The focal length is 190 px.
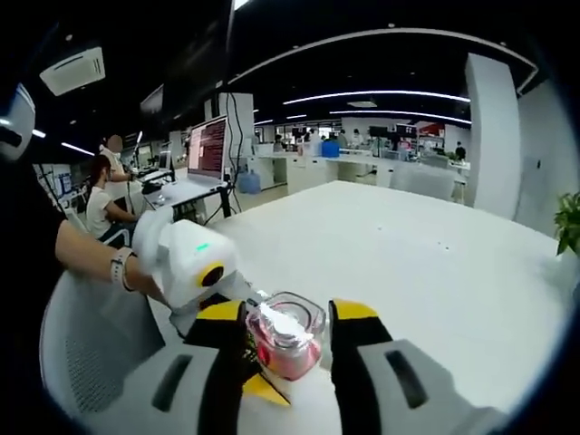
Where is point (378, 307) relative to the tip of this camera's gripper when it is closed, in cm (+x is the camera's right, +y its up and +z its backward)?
(14.0, -9.6, -14.1)

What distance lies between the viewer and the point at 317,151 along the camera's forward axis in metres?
2.934

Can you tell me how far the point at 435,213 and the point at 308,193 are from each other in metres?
0.607

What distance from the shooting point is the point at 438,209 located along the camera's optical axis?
2.125 feet

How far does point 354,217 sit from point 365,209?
97mm

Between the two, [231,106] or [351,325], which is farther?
[231,106]

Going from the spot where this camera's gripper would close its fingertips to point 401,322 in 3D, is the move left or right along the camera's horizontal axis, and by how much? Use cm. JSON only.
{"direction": "right", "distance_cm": 16.7}

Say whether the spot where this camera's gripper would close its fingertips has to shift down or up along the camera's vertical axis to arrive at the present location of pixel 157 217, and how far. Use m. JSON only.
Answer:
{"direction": "up", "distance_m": 0.055}

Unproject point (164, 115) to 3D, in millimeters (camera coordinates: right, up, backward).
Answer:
(-603, 497, -690)

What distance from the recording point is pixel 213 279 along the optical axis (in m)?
0.135

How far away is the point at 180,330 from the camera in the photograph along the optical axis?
4.82 inches

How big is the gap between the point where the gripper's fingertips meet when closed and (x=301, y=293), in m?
0.212

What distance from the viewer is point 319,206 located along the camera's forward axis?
2.458 feet

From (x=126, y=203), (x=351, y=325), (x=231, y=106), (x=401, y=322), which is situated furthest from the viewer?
(x=231, y=106)

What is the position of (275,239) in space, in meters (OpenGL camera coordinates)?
(-0.036, -0.061, -0.518)

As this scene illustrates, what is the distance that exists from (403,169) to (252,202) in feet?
8.238

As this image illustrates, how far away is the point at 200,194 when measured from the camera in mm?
550

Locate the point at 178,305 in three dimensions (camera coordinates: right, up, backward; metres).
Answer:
(-0.085, -0.068, -0.118)

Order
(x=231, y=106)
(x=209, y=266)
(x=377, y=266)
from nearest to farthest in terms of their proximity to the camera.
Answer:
(x=209, y=266)
(x=377, y=266)
(x=231, y=106)

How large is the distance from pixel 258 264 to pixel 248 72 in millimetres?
3908

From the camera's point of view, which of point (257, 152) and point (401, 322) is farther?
point (257, 152)

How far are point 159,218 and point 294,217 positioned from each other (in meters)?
0.550

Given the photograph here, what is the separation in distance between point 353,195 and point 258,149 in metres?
3.247

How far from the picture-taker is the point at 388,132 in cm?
384.9

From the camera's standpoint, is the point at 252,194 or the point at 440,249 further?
the point at 252,194

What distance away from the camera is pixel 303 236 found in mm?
522

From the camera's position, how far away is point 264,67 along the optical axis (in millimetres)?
2833
